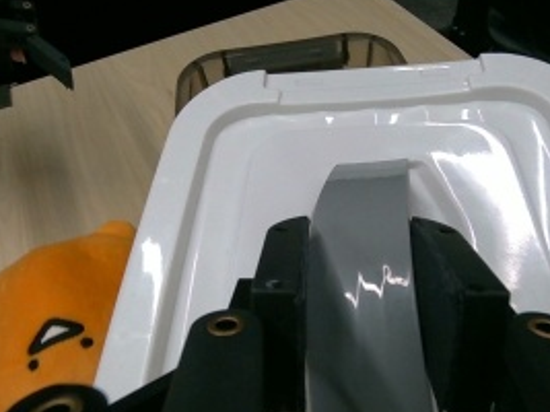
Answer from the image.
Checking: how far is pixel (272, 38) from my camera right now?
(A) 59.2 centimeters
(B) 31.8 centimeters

A

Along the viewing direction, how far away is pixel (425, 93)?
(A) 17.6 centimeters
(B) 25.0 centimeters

A

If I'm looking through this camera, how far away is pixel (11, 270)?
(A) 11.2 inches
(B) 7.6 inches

A

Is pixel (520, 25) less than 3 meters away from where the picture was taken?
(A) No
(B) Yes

B

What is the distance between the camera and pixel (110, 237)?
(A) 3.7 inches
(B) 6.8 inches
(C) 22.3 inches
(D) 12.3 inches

D

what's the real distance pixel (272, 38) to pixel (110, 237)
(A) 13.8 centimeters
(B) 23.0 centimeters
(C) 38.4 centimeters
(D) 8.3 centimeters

C

